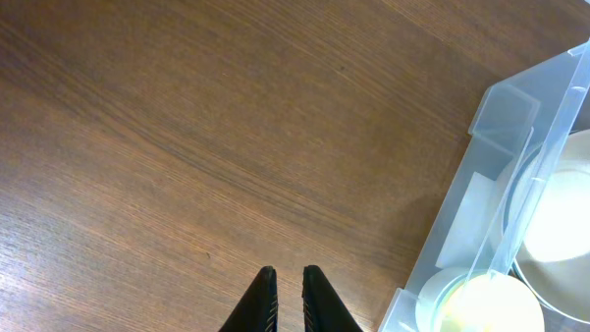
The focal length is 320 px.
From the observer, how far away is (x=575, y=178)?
0.380 metres

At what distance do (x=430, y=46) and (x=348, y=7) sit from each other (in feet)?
0.362

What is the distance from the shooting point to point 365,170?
1.216 ft

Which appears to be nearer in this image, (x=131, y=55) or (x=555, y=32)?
(x=131, y=55)

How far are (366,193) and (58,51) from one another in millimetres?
359

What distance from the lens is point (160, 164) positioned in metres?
0.336

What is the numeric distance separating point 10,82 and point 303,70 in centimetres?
29.8

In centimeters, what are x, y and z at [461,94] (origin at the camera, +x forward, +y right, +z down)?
(39.0, 20.4, -8.7)

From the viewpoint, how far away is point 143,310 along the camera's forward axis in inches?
13.09

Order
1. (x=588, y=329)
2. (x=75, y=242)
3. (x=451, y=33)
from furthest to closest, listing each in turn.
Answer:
(x=588, y=329), (x=451, y=33), (x=75, y=242)

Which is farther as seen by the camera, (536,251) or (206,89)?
(536,251)

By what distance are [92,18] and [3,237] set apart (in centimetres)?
23.8

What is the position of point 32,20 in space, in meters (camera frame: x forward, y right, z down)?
(0.317, -0.263, -0.146)

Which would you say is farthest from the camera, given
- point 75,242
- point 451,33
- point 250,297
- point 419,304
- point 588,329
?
point 588,329

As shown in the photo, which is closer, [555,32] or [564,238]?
[564,238]

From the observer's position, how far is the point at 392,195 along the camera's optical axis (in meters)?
0.376

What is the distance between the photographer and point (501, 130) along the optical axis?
397mm

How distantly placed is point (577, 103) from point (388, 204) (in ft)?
0.635

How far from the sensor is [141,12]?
0.333 metres

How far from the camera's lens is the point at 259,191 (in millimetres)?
352

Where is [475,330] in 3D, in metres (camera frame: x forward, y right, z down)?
(0.252, 0.145, 0.132)

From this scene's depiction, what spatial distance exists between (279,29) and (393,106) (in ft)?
0.516

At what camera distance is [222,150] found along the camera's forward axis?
34.6cm
